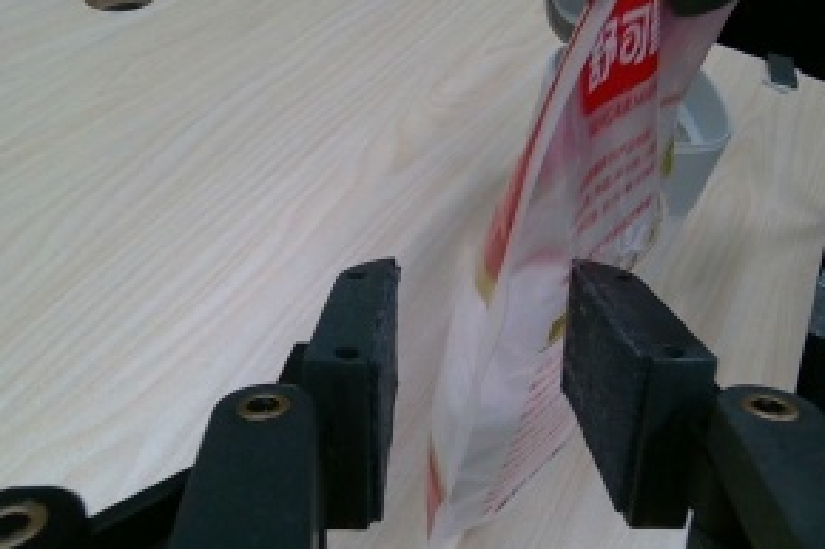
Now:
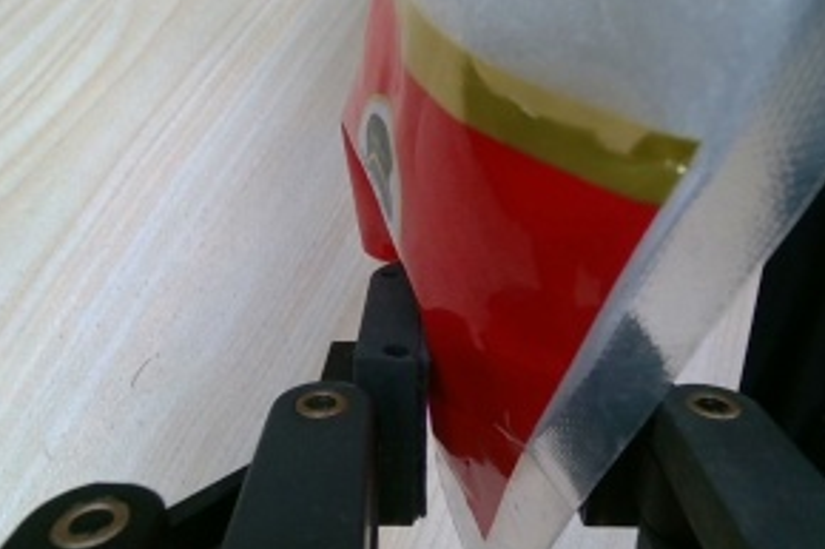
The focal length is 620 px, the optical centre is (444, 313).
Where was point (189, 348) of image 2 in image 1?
hidden
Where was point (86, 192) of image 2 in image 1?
[246, 353]
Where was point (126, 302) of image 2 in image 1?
hidden
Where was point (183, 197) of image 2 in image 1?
hidden
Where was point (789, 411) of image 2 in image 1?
out of view
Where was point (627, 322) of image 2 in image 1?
moved
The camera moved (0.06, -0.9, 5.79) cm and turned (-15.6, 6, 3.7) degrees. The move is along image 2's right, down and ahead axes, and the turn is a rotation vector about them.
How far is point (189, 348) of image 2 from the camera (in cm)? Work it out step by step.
In image 1: hidden, so can't triangulate
Depth ~ 19.0 cm
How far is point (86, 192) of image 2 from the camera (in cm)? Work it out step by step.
In image 1: (246, 353)
Lens distortion: small
Corrected for the turn = (246, 353) rotated by (15.6, -6, -3.7) degrees = (165, 196)
Parallax in x = 165 - 86 = 79 px
Pixels from centre = 165 - 444 = -279 px
Depth = (focal length * move right - pixels from centre * move ahead) / parallax = (620 * 0.06 - (-279) * 5.79) / 79 = (37.2 - (-1615.41)) / 79 = 1652.61 / 79 = 20.9 cm
